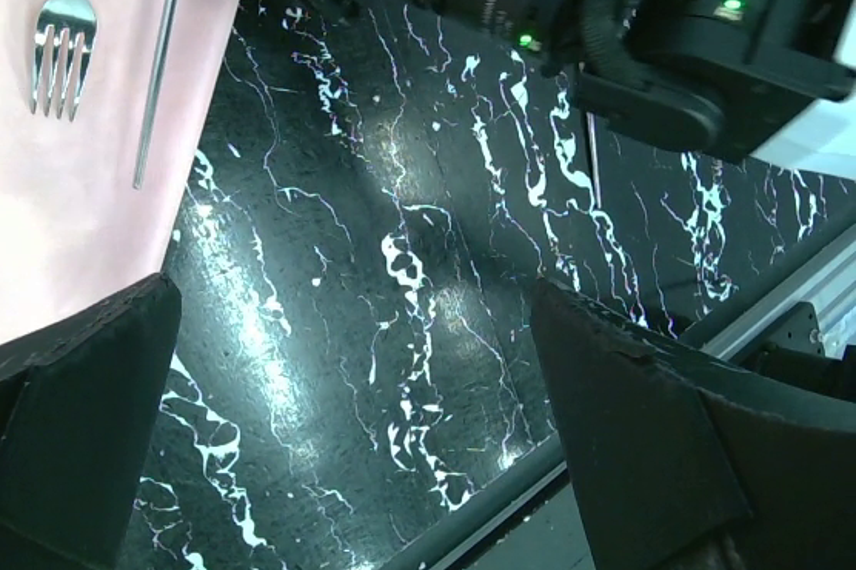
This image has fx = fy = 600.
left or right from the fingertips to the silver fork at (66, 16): left
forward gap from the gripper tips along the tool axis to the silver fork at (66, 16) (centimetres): 19
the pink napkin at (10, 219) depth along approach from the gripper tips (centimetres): 11
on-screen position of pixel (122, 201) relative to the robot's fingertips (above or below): above
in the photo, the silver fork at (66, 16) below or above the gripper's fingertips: above
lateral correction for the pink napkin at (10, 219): left
